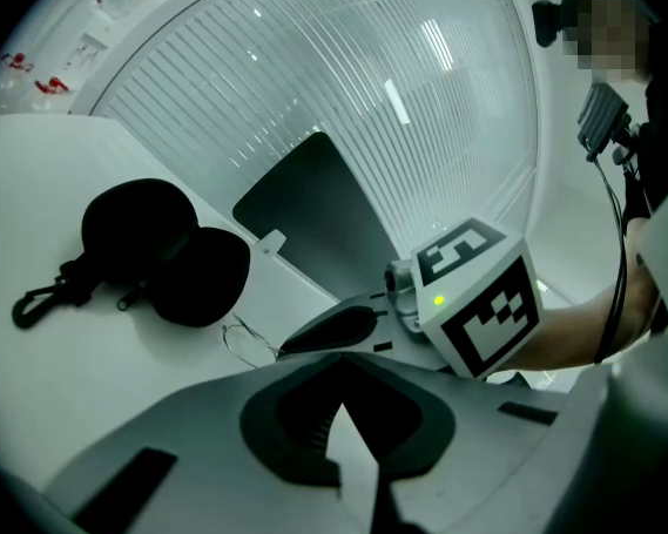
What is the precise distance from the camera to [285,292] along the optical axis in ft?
1.015

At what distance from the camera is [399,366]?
75mm

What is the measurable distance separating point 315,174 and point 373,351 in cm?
31.7

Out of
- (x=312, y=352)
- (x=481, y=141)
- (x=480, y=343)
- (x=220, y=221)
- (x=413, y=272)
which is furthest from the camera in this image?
(x=481, y=141)

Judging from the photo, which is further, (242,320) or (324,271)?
(324,271)

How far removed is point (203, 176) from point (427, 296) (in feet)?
1.264

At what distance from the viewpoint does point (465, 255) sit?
0.253 ft

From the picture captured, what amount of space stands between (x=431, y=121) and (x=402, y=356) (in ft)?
1.952

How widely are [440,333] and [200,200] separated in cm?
38.6

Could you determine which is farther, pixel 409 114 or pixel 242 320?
pixel 409 114

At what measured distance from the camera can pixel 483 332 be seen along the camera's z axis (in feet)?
0.202

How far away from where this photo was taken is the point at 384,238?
18.65 inches

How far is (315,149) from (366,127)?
162mm

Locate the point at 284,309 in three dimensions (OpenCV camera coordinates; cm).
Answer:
(-7.6, 6.5, 26.5)

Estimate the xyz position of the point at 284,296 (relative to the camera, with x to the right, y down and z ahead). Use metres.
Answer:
(-0.084, 0.050, 0.295)

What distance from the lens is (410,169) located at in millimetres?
441

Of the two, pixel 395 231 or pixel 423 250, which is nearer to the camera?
pixel 423 250

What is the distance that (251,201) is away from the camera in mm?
296

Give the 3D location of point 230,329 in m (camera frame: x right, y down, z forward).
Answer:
(-0.099, 0.059, 0.151)

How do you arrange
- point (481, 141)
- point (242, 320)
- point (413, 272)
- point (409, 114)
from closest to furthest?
point (413, 272), point (242, 320), point (409, 114), point (481, 141)

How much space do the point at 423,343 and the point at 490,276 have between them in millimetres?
52

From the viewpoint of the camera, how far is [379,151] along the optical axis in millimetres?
385

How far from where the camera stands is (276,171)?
0.285m
